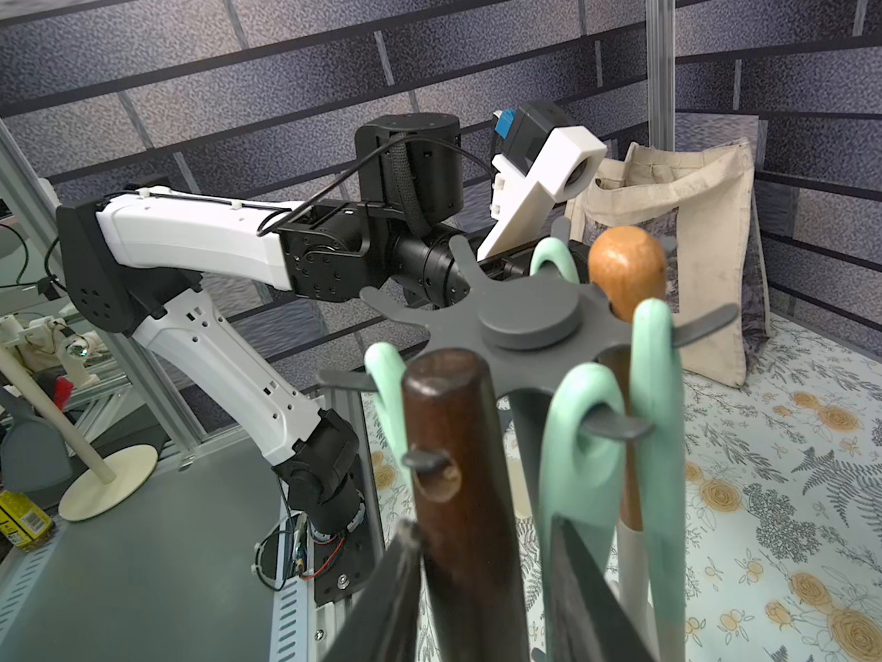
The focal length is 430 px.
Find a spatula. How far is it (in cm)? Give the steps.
Pixel: (451, 443)
Edge pixels: (418, 525), (511, 509)
Size in pixels = sqrt((511 - 418)^2 + (525 - 509)^2) = 94 px
Physical size ≈ 1.9 cm
Distance = focal length * physical size / size in pixels = 430 * 1.9 / 94 = 8.7 cm
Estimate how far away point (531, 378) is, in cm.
10.8
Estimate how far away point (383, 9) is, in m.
0.633
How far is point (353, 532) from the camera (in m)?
0.543
